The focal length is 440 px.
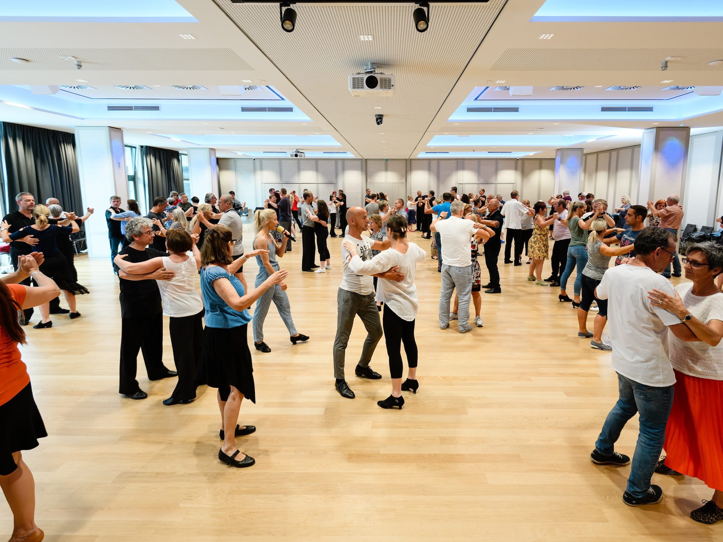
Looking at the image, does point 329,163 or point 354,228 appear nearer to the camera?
point 354,228

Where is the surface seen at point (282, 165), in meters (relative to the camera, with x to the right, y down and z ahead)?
(-4.14, -5.53, 23.10)

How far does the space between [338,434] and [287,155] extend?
20.8 m

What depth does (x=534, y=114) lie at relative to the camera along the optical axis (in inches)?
412

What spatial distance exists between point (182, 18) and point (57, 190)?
37.1 feet

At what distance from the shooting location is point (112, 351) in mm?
4901

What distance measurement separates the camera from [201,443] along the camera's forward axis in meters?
3.11

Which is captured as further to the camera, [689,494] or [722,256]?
[689,494]

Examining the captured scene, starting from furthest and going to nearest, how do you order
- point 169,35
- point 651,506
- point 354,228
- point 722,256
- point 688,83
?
point 688,83 → point 169,35 → point 354,228 → point 651,506 → point 722,256

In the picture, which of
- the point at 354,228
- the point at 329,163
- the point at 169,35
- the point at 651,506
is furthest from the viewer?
the point at 329,163

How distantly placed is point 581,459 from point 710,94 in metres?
8.76

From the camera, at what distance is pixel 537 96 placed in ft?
30.8

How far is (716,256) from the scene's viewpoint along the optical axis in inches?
79.9

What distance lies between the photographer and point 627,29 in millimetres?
4138

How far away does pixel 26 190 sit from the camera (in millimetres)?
11730

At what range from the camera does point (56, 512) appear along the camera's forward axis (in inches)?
97.0

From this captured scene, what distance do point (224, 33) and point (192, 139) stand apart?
1372cm

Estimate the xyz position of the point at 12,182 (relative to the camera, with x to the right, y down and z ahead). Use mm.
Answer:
(-8806, -2224, 11301)

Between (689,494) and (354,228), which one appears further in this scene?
(354,228)

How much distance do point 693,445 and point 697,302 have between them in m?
0.80

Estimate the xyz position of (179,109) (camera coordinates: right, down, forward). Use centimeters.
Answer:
(-428, -382, 1046)

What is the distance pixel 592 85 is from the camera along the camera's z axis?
7.66 metres

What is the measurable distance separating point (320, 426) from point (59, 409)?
7.15ft
